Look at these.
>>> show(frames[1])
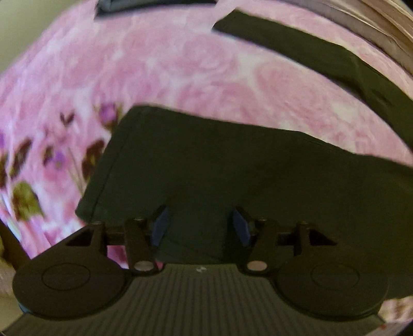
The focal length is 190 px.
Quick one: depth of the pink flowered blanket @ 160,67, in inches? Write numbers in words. ten inches
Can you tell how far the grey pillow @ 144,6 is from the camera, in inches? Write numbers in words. thirteen inches
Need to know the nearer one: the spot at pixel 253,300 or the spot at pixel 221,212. the spot at pixel 253,300
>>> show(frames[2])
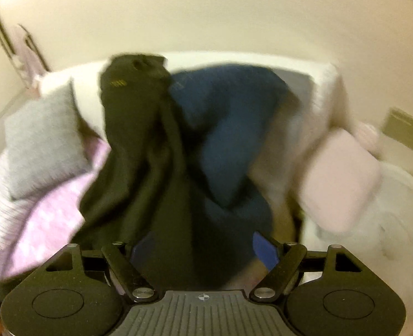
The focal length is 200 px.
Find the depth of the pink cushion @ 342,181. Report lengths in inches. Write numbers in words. fifteen inches
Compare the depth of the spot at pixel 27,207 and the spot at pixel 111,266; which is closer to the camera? the spot at pixel 111,266
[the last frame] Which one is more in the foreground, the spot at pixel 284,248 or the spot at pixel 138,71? the spot at pixel 284,248
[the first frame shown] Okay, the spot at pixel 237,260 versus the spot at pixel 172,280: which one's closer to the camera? the spot at pixel 172,280
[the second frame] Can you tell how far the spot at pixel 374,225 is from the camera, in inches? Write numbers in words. fifteen inches
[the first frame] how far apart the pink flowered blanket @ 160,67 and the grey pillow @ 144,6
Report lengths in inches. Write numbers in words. eleven inches
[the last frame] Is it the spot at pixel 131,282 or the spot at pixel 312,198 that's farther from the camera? the spot at pixel 312,198
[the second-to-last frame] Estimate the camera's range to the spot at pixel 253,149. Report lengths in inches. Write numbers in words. seven inches
